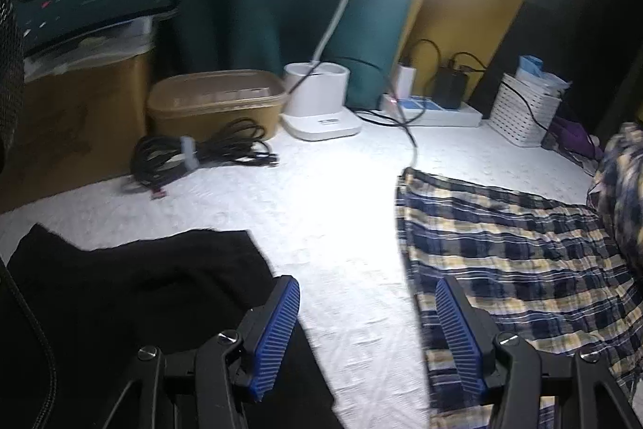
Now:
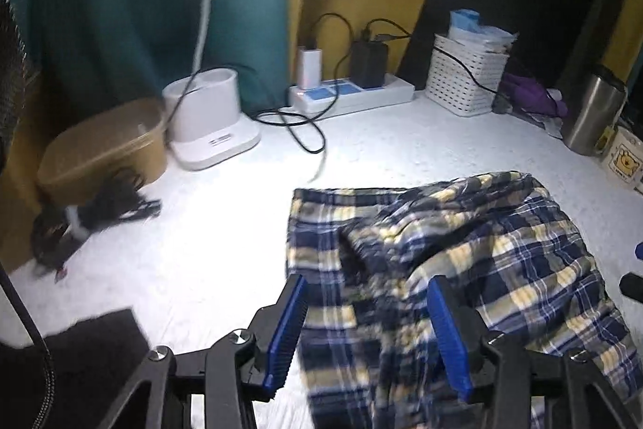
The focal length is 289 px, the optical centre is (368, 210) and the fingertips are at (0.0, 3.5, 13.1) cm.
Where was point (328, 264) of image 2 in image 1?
[432, 225]
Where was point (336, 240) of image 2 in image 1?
[438, 210]
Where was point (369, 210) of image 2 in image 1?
[460, 194]
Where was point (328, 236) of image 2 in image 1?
[431, 207]
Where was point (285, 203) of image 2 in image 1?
[389, 180]
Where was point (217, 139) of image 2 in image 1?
[325, 120]
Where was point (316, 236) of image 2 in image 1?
[423, 204]
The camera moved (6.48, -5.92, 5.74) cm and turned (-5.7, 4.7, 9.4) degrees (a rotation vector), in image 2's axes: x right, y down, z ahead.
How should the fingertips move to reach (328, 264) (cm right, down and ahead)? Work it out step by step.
Same point in image 1: (432, 225)
Lens distortion: small
Without the rotation = (432, 225) rotated by (5.7, -4.7, -9.4) degrees = (407, 188)
Disparity in x = 407 - 328 = 79 px
Pixels from centre = 407 - 368 = 39 px
Depth = (focal length * move right - pixels from centre * move ahead) / disparity = (289 * 6.48 - 39 * 5.74) / 79 = (1872.72 - 223.86) / 79 = 1648.86 / 79 = 20.9 cm
Right of the camera = (x - centre x) * depth / focal length = (328 - 368) * 20.9 / 289 = -2.9 cm
Down from the camera = (y - centre y) * depth / focal length = (264 - 210) * 20.9 / 289 = 3.9 cm
From the fingertips = (right, down, depth) - fingertips = (-2.9, 3.9, 20.9) - (0.0, 3.5, 13.1) = (-2.9, 0.4, 7.8) cm
Would the fingertips close on that exact spot? no
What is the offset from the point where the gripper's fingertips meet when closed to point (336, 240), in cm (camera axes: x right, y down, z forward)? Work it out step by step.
Same point in image 1: (438, 210)
Lens distortion: small
Without the rotation = (438, 210) rotated by (5.7, -4.7, -9.4) degrees = (411, 172)
Disparity in x = 411 - 336 = 75 px
Pixels from centre = 411 - 368 = 43 px
Depth = (focal length * move right - pixels from centre * move ahead) / disparity = (289 * 6.48 - 43 * 5.74) / 75 = (1872.72 - 246.82) / 75 = 1625.9 / 75 = 21.7 cm
Right of the camera = (x - centre x) * depth / focal length = (336 - 368) * 21.7 / 289 = -2.4 cm
Down from the camera = (y - centre y) * depth / focal length = (240 - 210) * 21.7 / 289 = 2.3 cm
From the fingertips = (right, down, depth) - fingertips = (-2.4, 2.3, 21.7) - (0.0, 3.5, 13.1) = (-2.4, -1.2, 8.6) cm
Would the fingertips close on that exact spot? no
